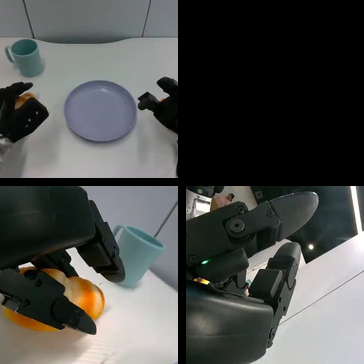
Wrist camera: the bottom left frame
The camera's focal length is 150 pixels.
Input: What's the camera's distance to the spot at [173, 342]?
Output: In this image, the depth of the spot at [173, 342] is roughly 21.5 centimeters.
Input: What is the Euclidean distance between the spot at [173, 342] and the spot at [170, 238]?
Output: Straight-line distance, the spot at [173, 342] to the spot at [170, 238]: 25.6 centimeters.
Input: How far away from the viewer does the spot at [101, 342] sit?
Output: The spot at [101, 342] is at a depth of 17.2 centimeters.
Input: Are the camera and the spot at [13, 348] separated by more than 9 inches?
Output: Nope.
